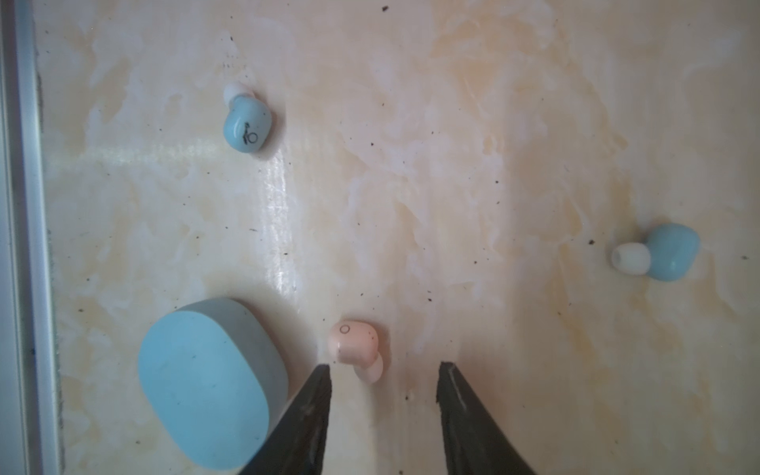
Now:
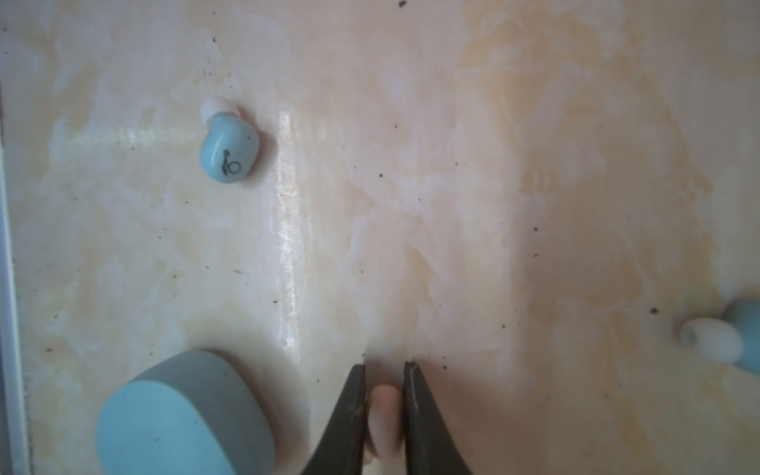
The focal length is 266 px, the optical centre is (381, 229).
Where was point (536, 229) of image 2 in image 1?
[497, 182]
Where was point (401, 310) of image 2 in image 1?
[392, 254]
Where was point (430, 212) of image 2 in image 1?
[413, 172]
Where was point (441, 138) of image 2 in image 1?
[419, 112]
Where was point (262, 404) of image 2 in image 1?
[275, 344]
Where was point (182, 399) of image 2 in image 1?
[214, 323]
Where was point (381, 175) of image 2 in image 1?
[372, 144]
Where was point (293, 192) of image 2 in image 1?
[300, 161]
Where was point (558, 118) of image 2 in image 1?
[509, 94]
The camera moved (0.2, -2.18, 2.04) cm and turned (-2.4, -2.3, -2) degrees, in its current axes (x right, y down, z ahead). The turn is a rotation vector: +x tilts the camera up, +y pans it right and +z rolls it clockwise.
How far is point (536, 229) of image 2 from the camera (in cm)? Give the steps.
Match in image 1: (497, 182)
Lens distortion: small
Corrected for the turn = (497, 182) rotated by (2.4, 2.3, 2) degrees = (513, 174)
Parallax in y = 174 - 229 = -55 px
Pixels from centre = 174 - 229 = -55 px
Depth = (focal length * move down - pixels from centre * move ahead) / parallax = (266 * (-2.18) - (-55) * 2.04) / (-55) = (-579.88 - (-112.2)) / (-55) = -467.68 / (-55) = 8.5 cm
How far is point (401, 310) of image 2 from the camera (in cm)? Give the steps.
Match in image 1: (392, 254)
Lens distortion: small
Corrected for the turn = (392, 254) rotated by (2.4, 2.3, 2) degrees = (402, 243)
Parallax in y = 243 - 310 = -67 px
Pixels from centre = 243 - 229 = 14 px
Depth = (focal length * move down - pixels from centre * move ahead) / parallax = (266 * (-2.18) - 14 * 2.04) / (-67) = (-579.88 - 28.56) / (-67) = -608.44 / (-67) = 9.1 cm
